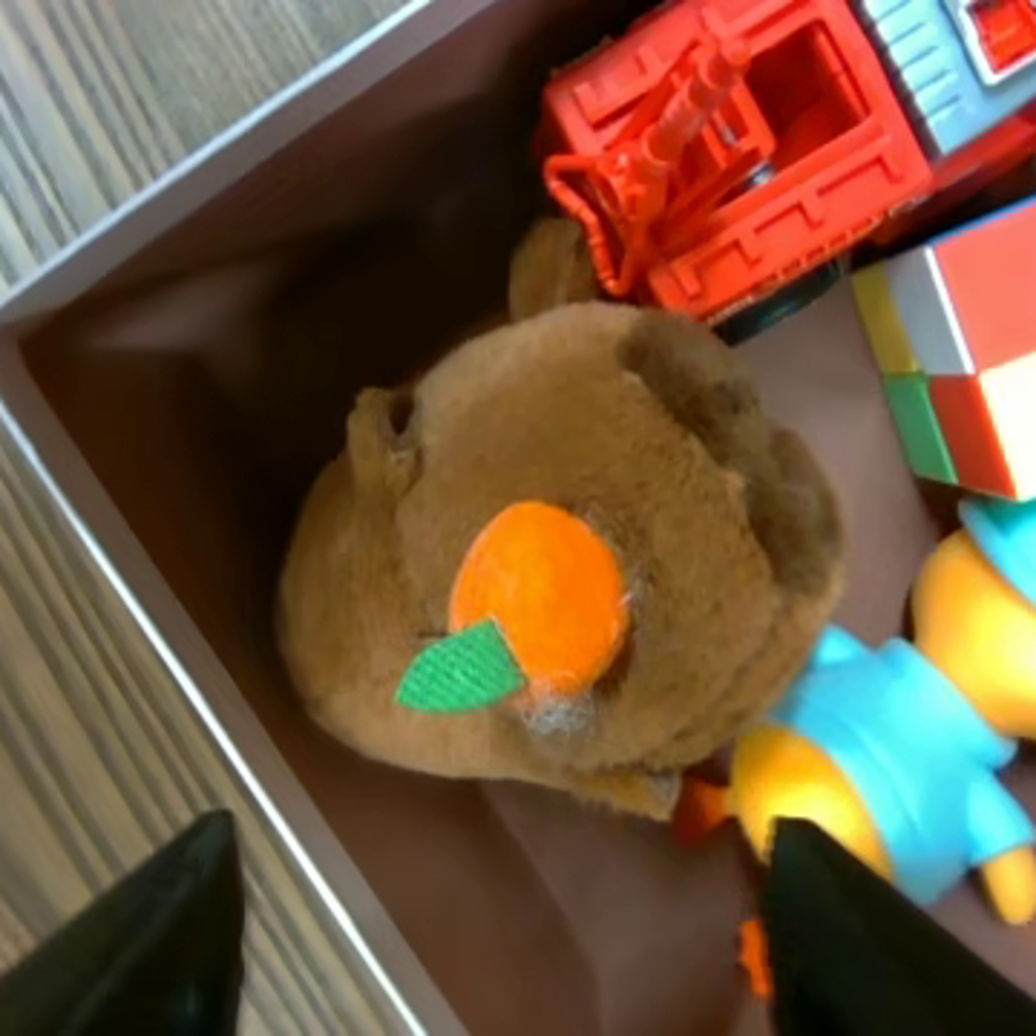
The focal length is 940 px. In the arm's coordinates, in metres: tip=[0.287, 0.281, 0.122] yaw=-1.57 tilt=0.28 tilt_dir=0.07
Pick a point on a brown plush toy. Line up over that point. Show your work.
Brown plush toy: pixel (646, 617)
Going straight down, the gripper lands at: (525, 580)
Offset right in the image ≈ 0.016 m
Offset up in the image ≈ 0.018 m, after correcting for the viewing angle (in raw pixels, the point is below the landing spot)
Image right, in the arm's axes = (cos(yaw), sin(yaw)) = (cos(-1.57), sin(-1.57)) = (0.001, -1.000)
Image up, in the arm's axes = (-sin(yaw), cos(yaw)) = (1.000, 0.001)
Move = offset right × image right + offset up × image up = 0.016 × (0.001, -1.000) + 0.018 × (1.000, 0.001) = (0.018, -0.016) m
Target = tip + move = (0.287, 0.281) + (0.018, -0.016) = (0.305, 0.265) m
Distance to move = √(0.018² + (-0.016)²) = 0.024 m
Lined up before the move (within 0.02 m)? 0.024 ≥ 0.02, so no
